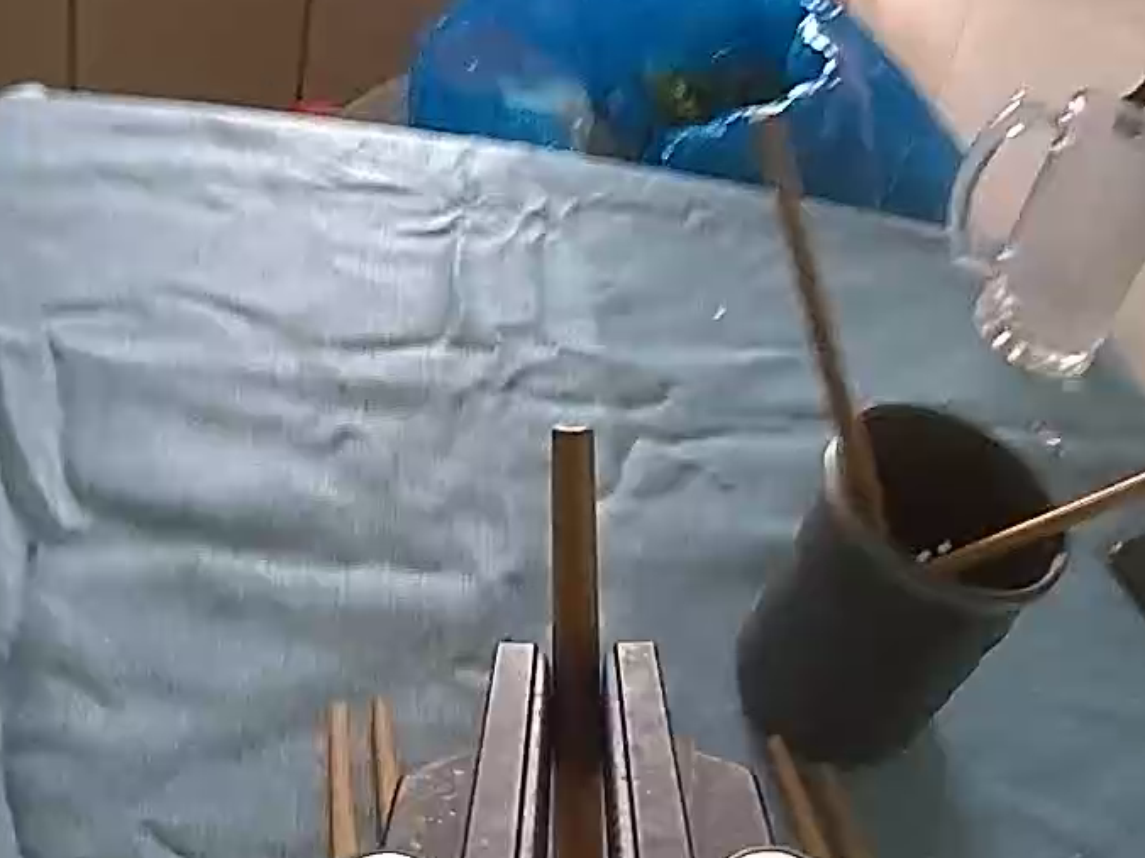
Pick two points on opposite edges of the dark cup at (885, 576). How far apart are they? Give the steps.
Physical size: about 12.7 cm
Endpoints: (754, 727), (1003, 443)
Size in pixels = sqrt((1003 - 754)^2 + (727 - 443)^2) = 378 px
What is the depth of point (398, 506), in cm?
38.1
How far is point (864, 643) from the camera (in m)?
0.299
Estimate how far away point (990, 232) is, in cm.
60.6
